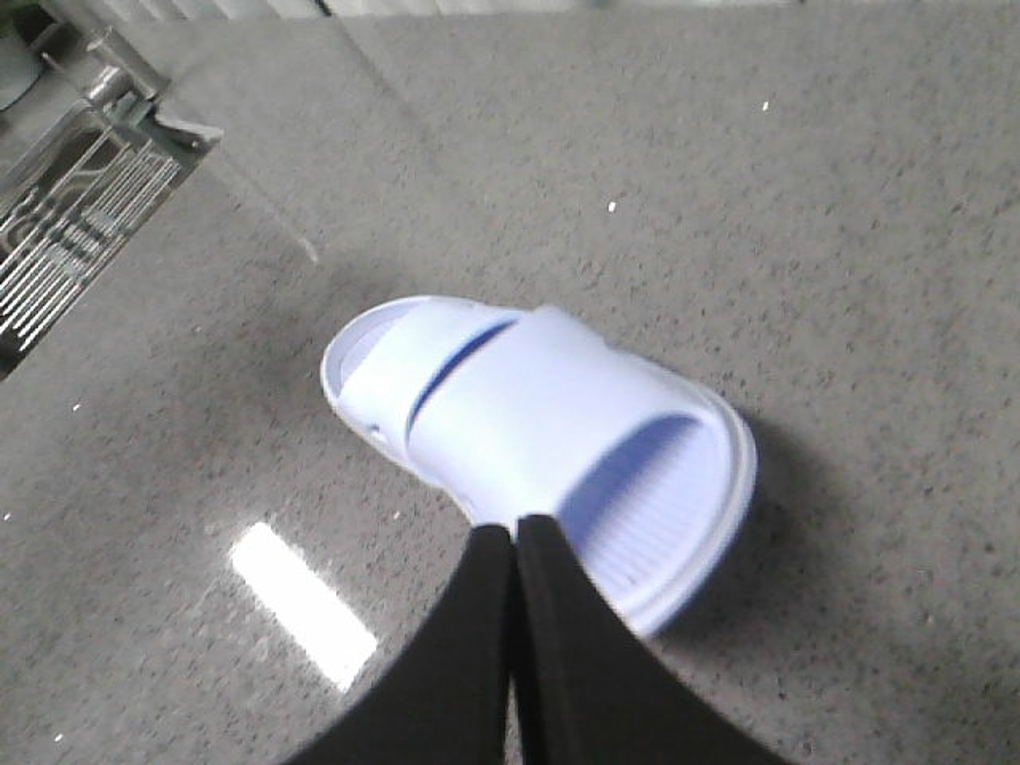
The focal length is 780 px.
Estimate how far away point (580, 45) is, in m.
0.59
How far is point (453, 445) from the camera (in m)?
0.29
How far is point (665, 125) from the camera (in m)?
0.49
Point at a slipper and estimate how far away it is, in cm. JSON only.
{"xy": [507, 407], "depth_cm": 28.7}
